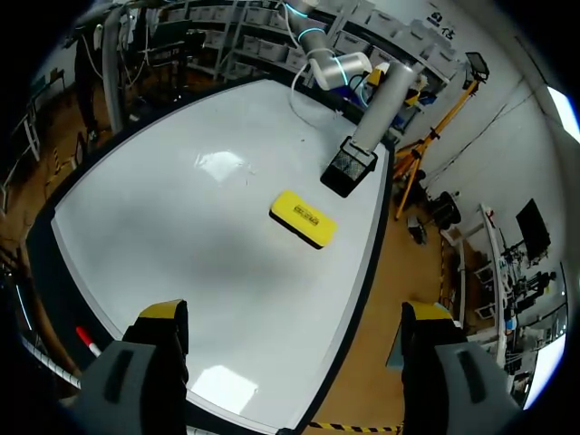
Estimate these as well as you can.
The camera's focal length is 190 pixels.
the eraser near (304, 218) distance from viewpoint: 0.308 m
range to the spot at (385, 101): 0.236 m
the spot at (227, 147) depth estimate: 0.368 m
